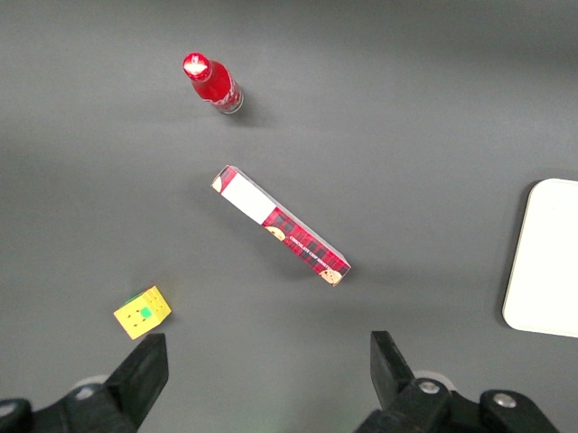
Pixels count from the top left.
Input: fingertips to the box at x=231, y=184, forward component along the approach axis only (cm)?
Output: 34.4 centimetres
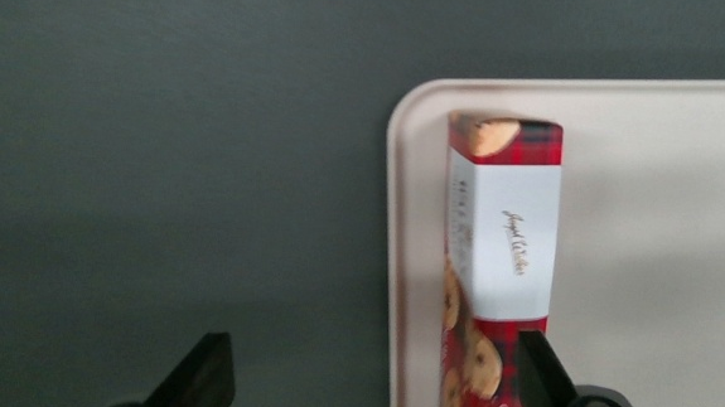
Input: fingertips to the box at x=502, y=156, forward component along the approach axis only (cm)?
Output: 2.8 centimetres
